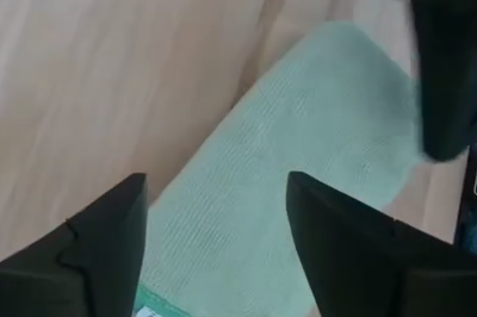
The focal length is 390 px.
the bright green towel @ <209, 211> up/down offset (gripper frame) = down by 5 centimetres
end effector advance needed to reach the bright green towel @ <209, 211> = 7 centimetres
